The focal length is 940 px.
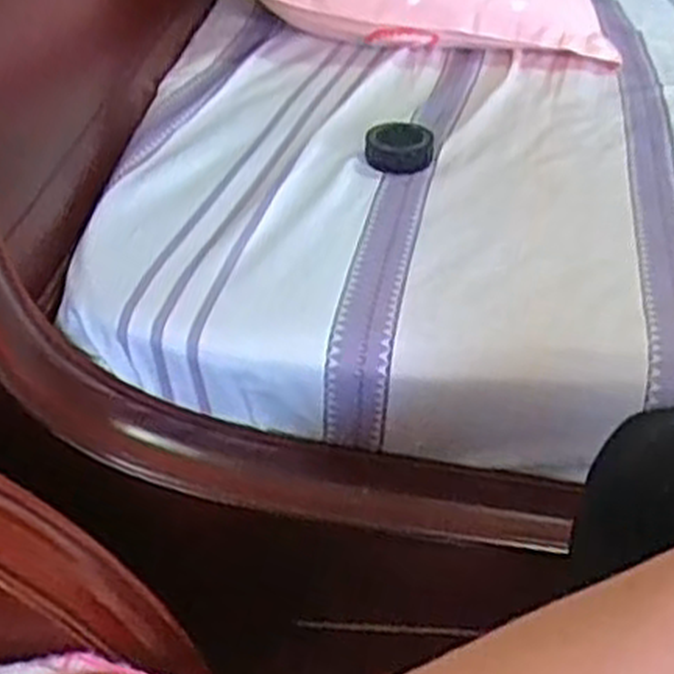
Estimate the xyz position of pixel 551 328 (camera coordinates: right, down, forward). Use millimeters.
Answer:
(143, -6, 624)

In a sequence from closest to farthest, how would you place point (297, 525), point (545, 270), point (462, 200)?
point (297, 525), point (545, 270), point (462, 200)

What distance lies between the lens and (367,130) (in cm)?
82.0

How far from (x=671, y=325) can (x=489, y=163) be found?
236 mm

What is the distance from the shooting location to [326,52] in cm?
106.9

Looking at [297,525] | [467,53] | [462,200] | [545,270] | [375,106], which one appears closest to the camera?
[297,525]

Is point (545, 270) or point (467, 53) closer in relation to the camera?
point (545, 270)

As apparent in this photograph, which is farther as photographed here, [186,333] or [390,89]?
[390,89]

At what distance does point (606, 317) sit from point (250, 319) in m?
0.242

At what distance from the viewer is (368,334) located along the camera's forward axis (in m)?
0.624

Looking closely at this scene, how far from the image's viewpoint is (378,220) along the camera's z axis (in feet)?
2.408

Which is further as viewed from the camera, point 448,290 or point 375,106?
point 375,106

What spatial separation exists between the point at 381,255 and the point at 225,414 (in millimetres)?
163

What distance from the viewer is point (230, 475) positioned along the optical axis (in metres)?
0.628

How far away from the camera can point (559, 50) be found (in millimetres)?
989

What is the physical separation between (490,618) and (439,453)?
114 millimetres

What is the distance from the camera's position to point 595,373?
0.601 m

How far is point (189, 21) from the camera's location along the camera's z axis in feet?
3.146

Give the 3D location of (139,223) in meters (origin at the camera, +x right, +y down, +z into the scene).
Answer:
(-0.154, -0.089, 0.740)

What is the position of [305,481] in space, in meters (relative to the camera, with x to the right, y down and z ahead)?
(-0.021, 0.095, 0.631)

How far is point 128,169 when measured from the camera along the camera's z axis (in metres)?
0.815

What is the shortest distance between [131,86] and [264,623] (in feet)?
1.688

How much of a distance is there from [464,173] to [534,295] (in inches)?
6.49
